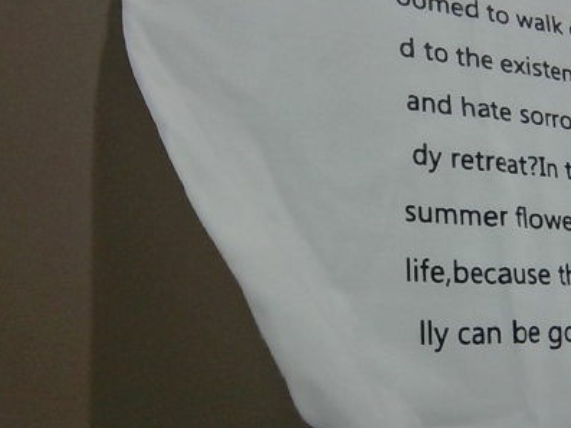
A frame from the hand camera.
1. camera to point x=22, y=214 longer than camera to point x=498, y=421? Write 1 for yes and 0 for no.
0
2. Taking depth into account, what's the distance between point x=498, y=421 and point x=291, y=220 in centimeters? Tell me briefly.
Going straight from point x=498, y=421 to point x=291, y=220 covers 10.6 cm.
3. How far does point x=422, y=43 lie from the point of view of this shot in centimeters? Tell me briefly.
The camera is separated from point x=422, y=43 by 26.4 cm.
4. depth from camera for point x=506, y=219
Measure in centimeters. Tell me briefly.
Point x=506, y=219 has a depth from the camera of 26.1 cm.
